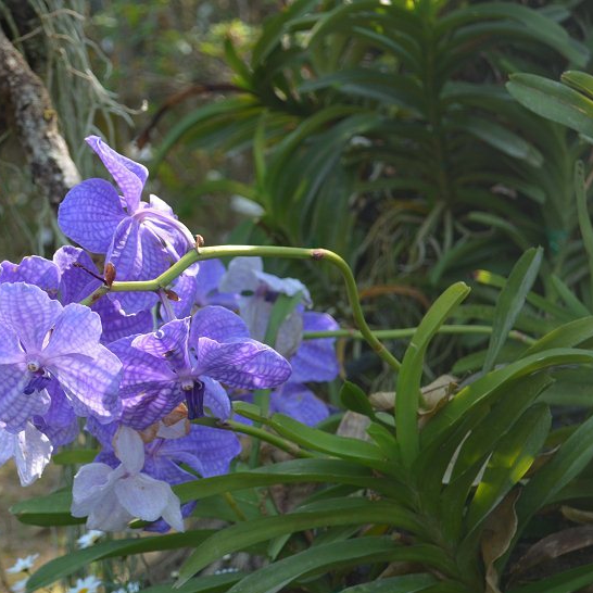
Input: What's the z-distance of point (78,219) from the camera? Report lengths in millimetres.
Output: 933 millimeters.
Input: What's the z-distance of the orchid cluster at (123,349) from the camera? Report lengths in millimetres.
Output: 880 millimeters.
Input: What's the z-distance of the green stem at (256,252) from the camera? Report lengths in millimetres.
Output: 879 millimeters.
